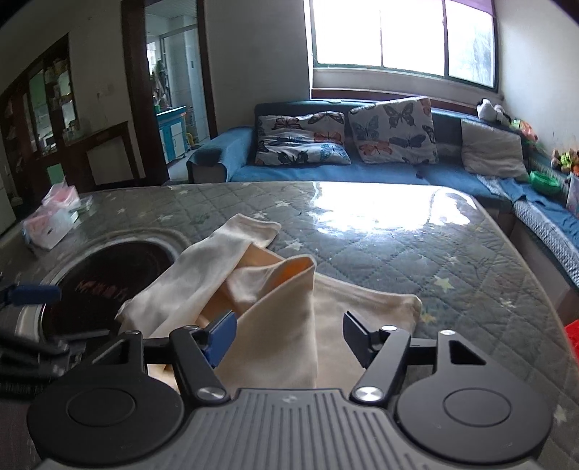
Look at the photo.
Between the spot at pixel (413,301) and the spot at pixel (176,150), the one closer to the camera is the spot at pixel (413,301).
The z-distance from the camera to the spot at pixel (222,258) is 11 inches.
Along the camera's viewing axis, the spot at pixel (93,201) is 23 inches out.
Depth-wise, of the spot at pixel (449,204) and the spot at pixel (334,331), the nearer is the spot at pixel (334,331).
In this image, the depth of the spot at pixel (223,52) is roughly 62 inches.
